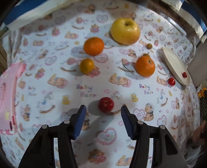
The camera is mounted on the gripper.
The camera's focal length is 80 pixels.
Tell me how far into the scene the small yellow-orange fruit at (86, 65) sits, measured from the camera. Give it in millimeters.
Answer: It's about 140 millimeters away.
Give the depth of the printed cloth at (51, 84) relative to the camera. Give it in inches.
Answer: Maybe 5.5 inches.
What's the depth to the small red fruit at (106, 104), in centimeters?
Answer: That's 11.8 centimeters.
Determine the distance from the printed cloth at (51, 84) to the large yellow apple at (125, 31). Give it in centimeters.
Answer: 21.3 centimeters or so.
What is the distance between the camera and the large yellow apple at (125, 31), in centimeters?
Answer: Somewhere near 16.1 centimeters.
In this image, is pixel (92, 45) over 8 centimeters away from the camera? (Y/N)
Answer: Y
